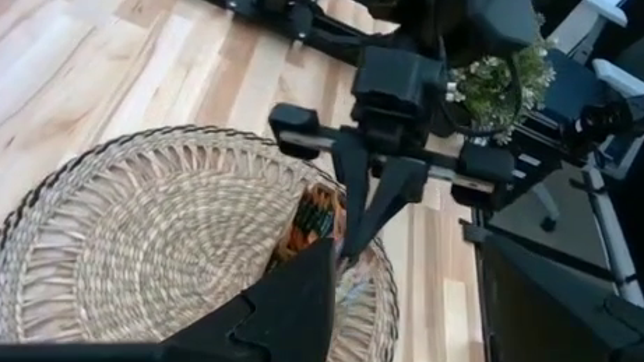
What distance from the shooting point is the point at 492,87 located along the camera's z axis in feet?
1.918

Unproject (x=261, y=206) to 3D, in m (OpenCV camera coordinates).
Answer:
(-0.066, 0.028, 0.522)

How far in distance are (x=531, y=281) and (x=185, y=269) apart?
16.29 inches

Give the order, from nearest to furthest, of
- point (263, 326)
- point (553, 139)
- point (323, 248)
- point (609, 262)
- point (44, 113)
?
1. point (263, 326)
2. point (323, 248)
3. point (44, 113)
4. point (553, 139)
5. point (609, 262)

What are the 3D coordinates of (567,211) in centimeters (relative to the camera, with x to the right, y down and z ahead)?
(131.6, 16.5, 228.8)

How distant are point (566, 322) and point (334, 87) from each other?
0.657 meters

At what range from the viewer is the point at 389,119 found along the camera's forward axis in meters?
0.332

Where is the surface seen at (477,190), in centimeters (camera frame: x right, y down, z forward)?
(12.2, 0.8, 34.6)

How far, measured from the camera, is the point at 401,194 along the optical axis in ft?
1.102

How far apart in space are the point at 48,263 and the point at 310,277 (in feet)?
1.315

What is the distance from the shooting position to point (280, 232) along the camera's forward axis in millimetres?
509

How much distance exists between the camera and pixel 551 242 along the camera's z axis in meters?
2.069

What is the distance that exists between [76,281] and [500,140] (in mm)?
534

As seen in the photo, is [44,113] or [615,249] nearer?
[44,113]

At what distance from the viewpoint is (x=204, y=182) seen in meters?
0.510

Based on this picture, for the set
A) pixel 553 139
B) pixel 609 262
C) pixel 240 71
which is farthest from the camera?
pixel 609 262

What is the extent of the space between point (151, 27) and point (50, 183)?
0.890 feet

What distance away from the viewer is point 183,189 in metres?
0.496

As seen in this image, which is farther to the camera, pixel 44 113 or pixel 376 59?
pixel 44 113

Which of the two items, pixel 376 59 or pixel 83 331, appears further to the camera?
pixel 83 331

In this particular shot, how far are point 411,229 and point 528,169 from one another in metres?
0.414

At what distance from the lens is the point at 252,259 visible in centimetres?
48.0

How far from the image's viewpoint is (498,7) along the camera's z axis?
305 millimetres
